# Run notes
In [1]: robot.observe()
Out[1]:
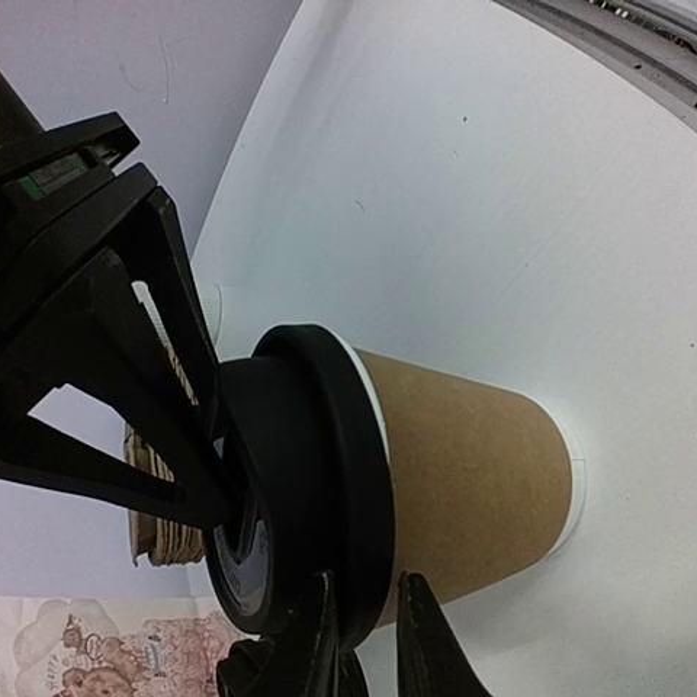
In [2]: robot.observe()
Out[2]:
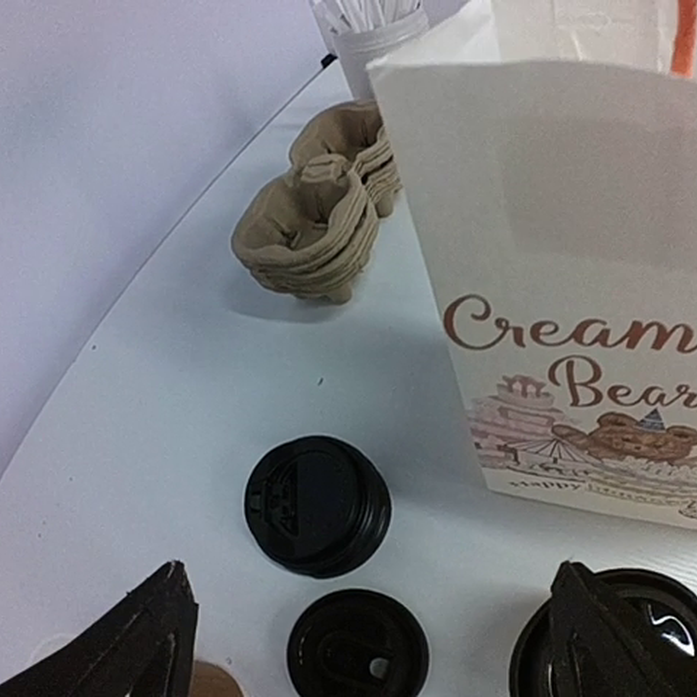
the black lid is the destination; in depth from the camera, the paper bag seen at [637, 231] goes farther
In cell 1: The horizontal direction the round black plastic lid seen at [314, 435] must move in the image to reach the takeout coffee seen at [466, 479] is right.
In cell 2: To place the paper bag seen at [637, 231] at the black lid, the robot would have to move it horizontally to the left in the image.
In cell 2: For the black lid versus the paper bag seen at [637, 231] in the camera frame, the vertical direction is down.
